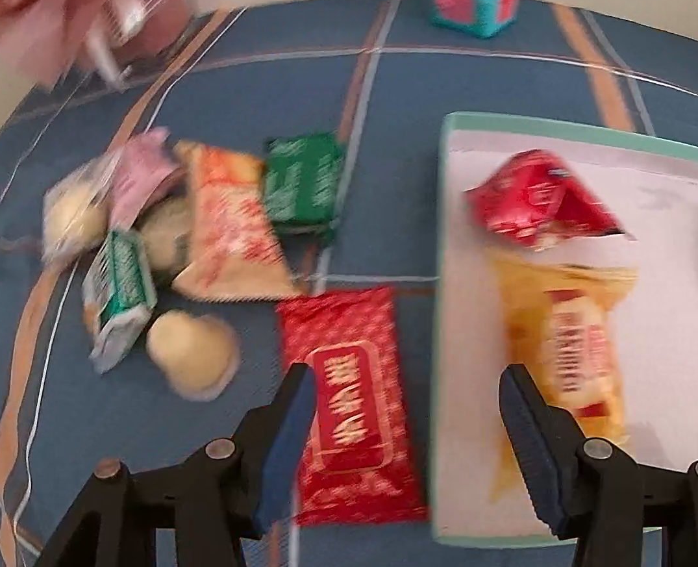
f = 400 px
The distance from the camera to pixel (x=238, y=34) exceeds that to pixel (x=518, y=50) by 8.5 cm.
Between pixel (x=197, y=159) and pixel (x=365, y=8), the more distant from the lens is pixel (x=365, y=8).
Of pixel (x=633, y=90) and pixel (x=199, y=251), the one farther from the camera is pixel (x=633, y=90).
By my estimate, pixel (x=240, y=285) is 19.8 cm from the camera.
